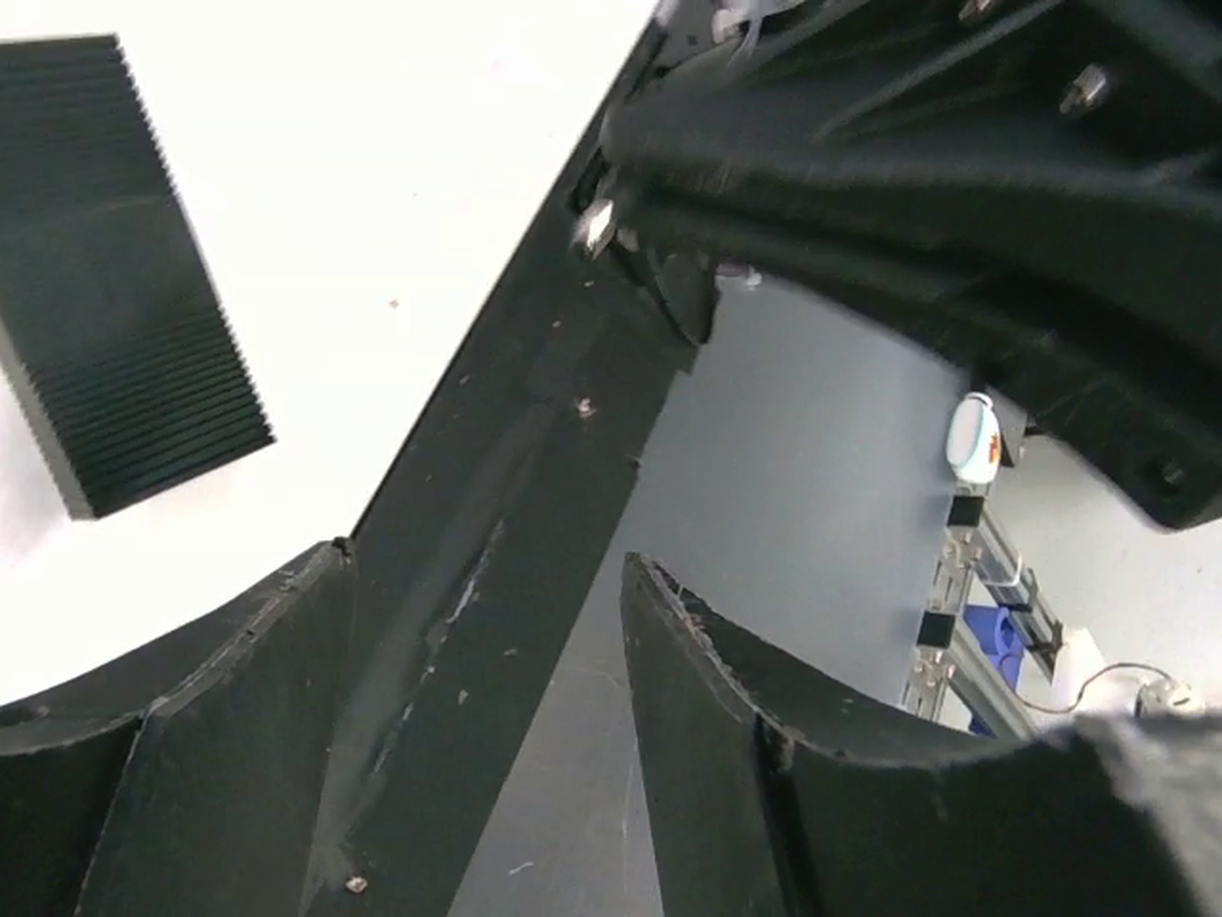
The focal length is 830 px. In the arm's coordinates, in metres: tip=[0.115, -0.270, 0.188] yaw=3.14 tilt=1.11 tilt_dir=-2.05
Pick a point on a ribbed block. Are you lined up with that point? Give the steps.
Ribbed block: pixel (20, 128)
Spot straight below the gripper: (141, 527)
Error right in the image ≈ -0.045 m
Error up in the image ≈ 0.118 m
Image right, in the arm's axes = (cos(yaw), sin(yaw)) = (cos(3.14), sin(3.14)) = (-1.000, 0.002)
Image up, in the arm's axes = (-sin(yaw), cos(yaw)) = (-0.002, -1.000)
Move = error right * image right + error up * image up = -0.045 * (-1.000, 0.002) + 0.118 * (-0.002, -1.000) = (0.045, -0.118) m
Goal = tip + move = (0.115, -0.270) + (0.045, -0.118) = (0.160, -0.388) m
Length of the move = sqrt(0.045^2 + (-0.118)^2) = 0.126 m
Lined up (within 0.02 m)? 0.126 >= 0.02, so no
